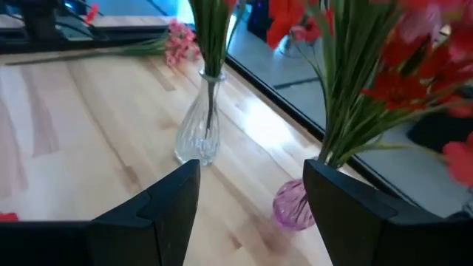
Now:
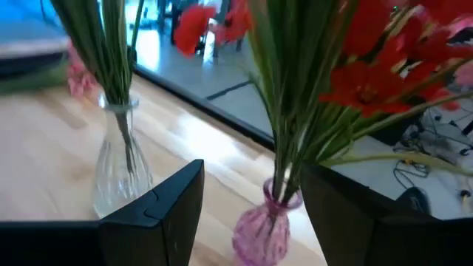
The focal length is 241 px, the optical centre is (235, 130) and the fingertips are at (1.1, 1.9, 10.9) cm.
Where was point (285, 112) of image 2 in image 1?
[335, 97]
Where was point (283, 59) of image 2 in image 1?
[339, 61]
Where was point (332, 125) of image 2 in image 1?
[371, 115]
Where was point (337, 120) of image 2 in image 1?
[376, 112]
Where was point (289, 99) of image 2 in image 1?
[339, 88]
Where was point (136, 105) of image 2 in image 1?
[224, 79]
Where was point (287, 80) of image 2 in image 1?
[340, 74]
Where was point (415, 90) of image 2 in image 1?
[435, 96]
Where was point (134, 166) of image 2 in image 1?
[212, 126]
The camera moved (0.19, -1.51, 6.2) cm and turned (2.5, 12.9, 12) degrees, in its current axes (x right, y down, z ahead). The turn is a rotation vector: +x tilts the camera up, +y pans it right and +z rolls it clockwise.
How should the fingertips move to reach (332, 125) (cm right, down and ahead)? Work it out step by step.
In image 1: (371, 115)
Lens distortion: small
Corrected for the turn = (371, 115) rotated by (-2.5, -12.9, -12) degrees = (302, 106)
Shift in x = 302 - 332 = -30 px
Pixels from centre = 302 - 235 = 67 px
Depth = (focal length * move right - pixels from centre * move ahead) / shift = (241 * 0.19 - 67 * 6.2) / (-30) = (45.79 - 415.4) / (-30) = -369.61 / (-30) = 12.3 cm
Right of the camera = (x - centre x) * depth / focal length = (332 - 235) * 12.3 / 241 = 5.0 cm
Down from the camera = (y - centre y) * depth / focal length = (125 - 130) * 12.3 / 241 = -0.3 cm
Offset = (right, down, depth) - fingertips = (5.0, -0.3, 12.3) - (1.1, 1.9, 10.9) = (3.9, -2.2, 1.4) cm
Between the fingers? no
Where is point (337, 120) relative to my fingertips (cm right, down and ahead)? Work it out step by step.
In image 1: (376, 112)
Lens distortion: small
Corrected for the turn = (376, 112) rotated by (-2.5, -12.9, -12) degrees = (306, 103)
Shift in x = 306 - 337 = -31 px
Pixels from centre = 306 - 235 = 71 px
Depth = (focal length * move right - pixels from centre * move ahead) / shift = (241 * 0.19 - 71 * 6.2) / (-31) = (45.79 - 440.2) / (-31) = -394.41 / (-31) = 12.7 cm
Right of the camera = (x - centre x) * depth / focal length = (337 - 235) * 12.7 / 241 = 5.4 cm
Down from the camera = (y - centre y) * depth / focal length = (120 - 130) * 12.7 / 241 = -0.5 cm
Offset = (right, down, depth) - fingertips = (5.4, -0.5, 12.7) - (1.1, 1.9, 10.9) = (4.3, -2.4, 1.8) cm
Between the fingers? no
